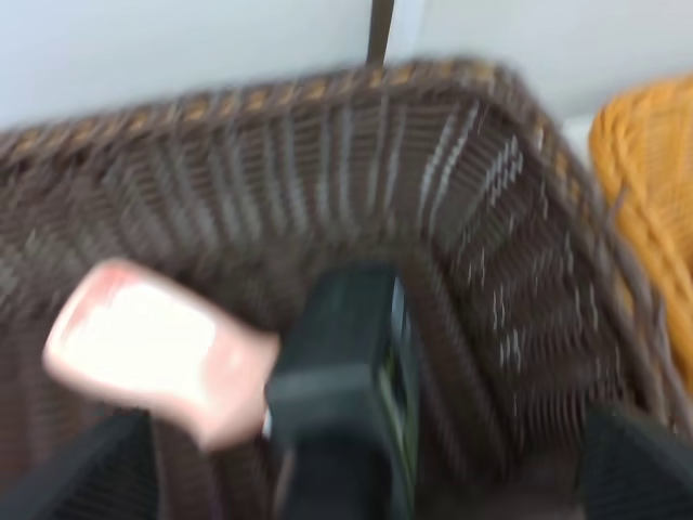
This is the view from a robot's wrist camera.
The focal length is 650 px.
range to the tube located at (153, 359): 29.0cm
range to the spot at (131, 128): 26.3cm
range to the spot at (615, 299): 23.8cm
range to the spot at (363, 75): 26.9cm
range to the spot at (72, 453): 9.9cm
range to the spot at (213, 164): 28.6cm
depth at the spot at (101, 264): 31.5cm
